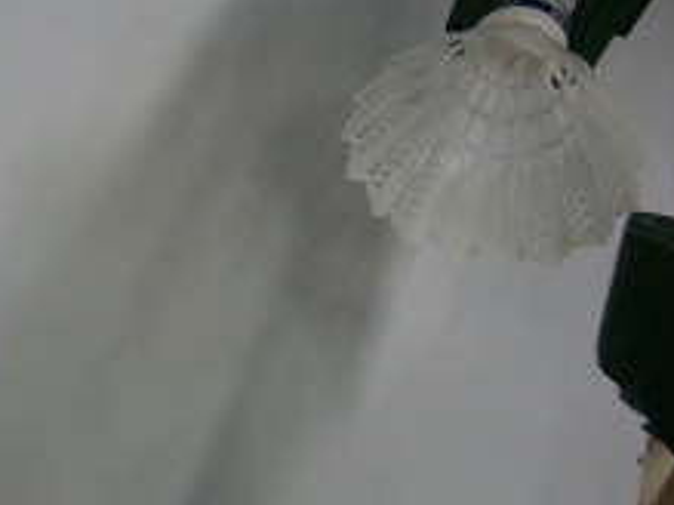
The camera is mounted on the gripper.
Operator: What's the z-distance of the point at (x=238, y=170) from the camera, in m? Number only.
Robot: 0.251
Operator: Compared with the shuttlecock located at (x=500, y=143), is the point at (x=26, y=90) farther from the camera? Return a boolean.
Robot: true
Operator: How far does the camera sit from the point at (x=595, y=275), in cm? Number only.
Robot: 26.0
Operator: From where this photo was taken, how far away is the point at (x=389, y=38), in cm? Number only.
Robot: 28.6
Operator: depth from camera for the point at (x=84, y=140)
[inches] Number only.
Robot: 9.6
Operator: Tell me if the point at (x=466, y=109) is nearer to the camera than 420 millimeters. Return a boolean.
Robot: true
